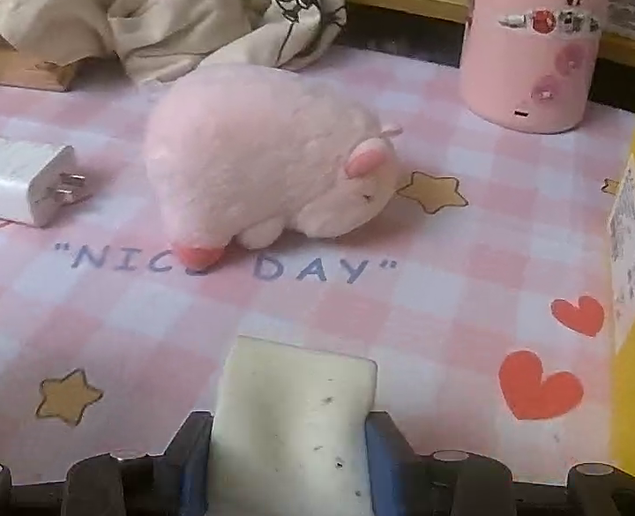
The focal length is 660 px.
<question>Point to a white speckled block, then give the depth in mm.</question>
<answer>[295, 452], 124 mm</answer>
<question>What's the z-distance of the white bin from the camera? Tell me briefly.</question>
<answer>I can't spot any white bin.</answer>
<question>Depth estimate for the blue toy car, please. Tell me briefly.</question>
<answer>No blue toy car in view, so I can't say.</answer>
